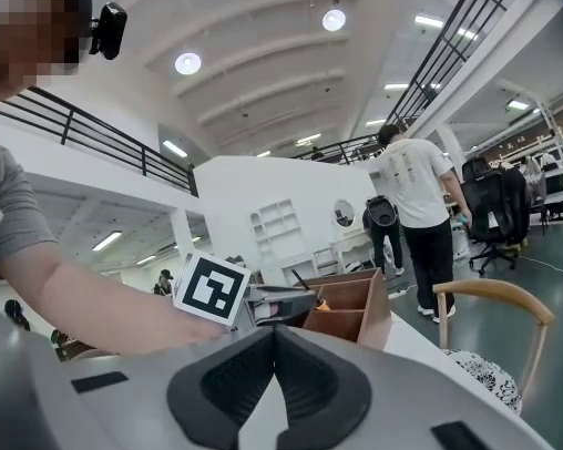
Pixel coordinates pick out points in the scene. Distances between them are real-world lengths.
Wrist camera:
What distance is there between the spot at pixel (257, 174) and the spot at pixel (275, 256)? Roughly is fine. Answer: 1.8 m
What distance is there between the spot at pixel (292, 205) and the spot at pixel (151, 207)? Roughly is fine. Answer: 2.7 m
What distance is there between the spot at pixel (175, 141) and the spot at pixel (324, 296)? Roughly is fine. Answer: 6.9 m
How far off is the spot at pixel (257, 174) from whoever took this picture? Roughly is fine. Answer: 3.7 m
